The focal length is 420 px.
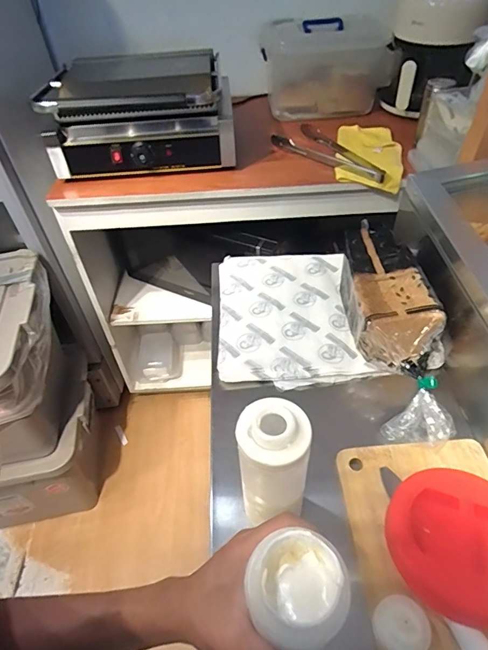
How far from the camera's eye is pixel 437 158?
3.209ft

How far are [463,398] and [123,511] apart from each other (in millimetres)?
1173

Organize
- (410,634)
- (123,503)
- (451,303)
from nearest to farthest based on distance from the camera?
(410,634) → (451,303) → (123,503)

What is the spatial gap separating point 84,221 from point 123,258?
28.5 centimetres

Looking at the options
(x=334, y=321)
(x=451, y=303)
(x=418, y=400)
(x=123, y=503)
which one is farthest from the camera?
(x=123, y=503)

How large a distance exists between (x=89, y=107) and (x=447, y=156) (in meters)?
0.789

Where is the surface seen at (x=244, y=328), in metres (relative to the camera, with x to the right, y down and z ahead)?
(0.001, 0.006, 0.758)

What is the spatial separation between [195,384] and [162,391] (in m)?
0.134

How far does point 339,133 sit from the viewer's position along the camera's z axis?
3.736 ft

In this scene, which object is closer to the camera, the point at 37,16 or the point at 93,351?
the point at 37,16

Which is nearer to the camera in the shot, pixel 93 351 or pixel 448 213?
pixel 448 213

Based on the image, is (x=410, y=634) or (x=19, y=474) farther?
(x=19, y=474)

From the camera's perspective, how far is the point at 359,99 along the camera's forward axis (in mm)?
1217

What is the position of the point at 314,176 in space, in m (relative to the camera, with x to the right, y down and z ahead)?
(0.171, -0.362, 1.026)

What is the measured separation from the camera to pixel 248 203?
1.035 m

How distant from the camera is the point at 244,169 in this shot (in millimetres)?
1055

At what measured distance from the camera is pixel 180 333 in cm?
165.2

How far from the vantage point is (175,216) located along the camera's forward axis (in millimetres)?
1044

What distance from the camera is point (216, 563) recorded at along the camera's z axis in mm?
336

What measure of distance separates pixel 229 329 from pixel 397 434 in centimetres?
32.5

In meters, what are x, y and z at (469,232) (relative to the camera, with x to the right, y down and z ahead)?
(0.347, -0.142, 0.649)

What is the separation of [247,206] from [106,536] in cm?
112.7

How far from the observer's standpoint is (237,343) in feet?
2.406
